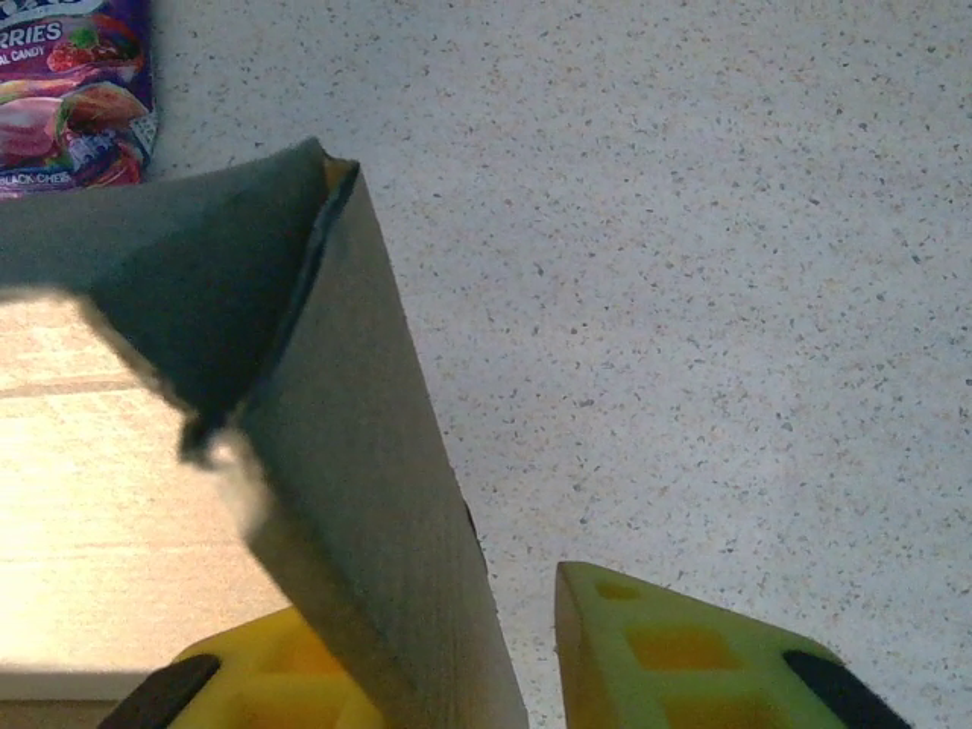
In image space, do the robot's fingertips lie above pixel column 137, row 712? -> Yes
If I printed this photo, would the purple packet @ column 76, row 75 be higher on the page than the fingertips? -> Yes
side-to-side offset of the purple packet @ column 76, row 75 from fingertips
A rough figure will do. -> Left: 22 cm
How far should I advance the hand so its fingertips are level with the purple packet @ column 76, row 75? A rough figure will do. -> 28 cm
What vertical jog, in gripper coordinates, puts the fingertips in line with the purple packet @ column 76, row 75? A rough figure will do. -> Up: 7 cm
